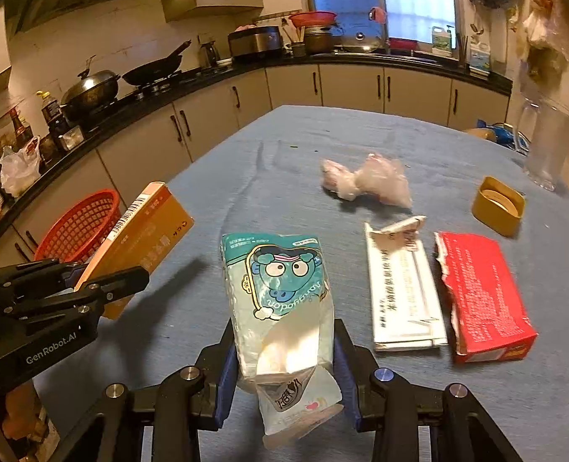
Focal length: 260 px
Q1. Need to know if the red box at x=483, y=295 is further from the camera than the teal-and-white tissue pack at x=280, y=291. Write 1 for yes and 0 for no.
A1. 1

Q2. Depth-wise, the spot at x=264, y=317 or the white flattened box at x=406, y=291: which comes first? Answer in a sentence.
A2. Of the spot at x=264, y=317 and the white flattened box at x=406, y=291, the shallower in depth is the spot at x=264, y=317.

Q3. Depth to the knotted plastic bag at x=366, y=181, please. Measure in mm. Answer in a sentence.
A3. The distance from the camera to the knotted plastic bag at x=366, y=181 is 233 mm.

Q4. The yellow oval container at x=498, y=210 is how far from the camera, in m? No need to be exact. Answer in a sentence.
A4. In this image, the depth of the yellow oval container at x=498, y=210 is roughly 0.21 m.

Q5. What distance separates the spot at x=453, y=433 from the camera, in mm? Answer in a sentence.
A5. From where the picture was taken, the spot at x=453, y=433 is about 41 mm away.

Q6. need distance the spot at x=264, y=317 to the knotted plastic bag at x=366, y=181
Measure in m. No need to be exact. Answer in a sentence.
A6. Between the spot at x=264, y=317 and the knotted plastic bag at x=366, y=181, the distance is 0.18 m.

